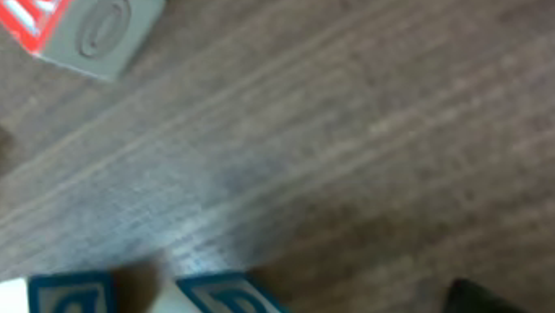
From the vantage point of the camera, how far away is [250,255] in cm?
13.0

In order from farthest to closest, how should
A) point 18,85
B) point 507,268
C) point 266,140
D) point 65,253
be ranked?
point 18,85
point 65,253
point 266,140
point 507,268

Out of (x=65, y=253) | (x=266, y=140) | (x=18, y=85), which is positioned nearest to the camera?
(x=266, y=140)

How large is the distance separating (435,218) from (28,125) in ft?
0.434

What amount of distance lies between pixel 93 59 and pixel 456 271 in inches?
4.18

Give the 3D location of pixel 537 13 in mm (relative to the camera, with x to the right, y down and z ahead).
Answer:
(51, -29, 111)

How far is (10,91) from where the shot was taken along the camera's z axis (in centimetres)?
17.8

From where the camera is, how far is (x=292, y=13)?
0.439 feet

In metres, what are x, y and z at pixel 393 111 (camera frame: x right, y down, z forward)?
(0.025, -0.010, 0.121)

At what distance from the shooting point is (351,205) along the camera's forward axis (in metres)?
0.122

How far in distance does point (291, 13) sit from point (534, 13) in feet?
0.174

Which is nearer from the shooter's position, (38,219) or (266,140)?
(266,140)

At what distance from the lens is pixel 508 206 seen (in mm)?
109

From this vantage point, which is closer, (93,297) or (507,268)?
(507,268)

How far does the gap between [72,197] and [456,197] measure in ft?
0.357

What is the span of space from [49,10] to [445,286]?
11.3 centimetres

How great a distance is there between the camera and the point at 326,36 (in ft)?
0.424

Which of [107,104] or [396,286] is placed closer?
[396,286]

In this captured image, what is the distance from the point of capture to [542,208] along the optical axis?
0.352 ft

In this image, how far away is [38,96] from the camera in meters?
0.171

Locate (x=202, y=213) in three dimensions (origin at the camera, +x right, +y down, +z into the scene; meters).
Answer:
(-0.020, 0.015, 0.138)

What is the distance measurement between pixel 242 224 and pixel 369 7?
60 millimetres

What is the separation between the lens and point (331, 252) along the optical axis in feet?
0.402
